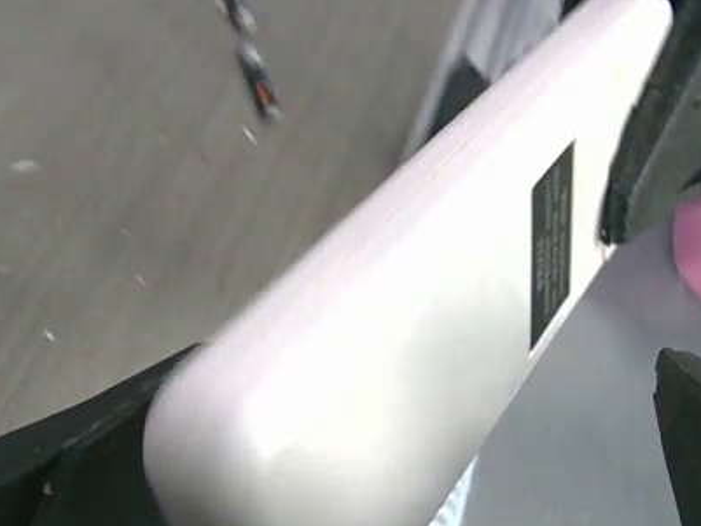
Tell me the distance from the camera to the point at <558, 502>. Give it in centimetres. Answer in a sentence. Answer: The point at <558, 502> sits about 52.1 centimeters away.
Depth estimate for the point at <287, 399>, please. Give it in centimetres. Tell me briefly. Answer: Depth: 8.0 centimeters.
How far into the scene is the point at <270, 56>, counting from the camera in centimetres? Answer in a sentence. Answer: That's 46.8 centimeters.
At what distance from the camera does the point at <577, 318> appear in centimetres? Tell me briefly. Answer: 60.0 centimeters.
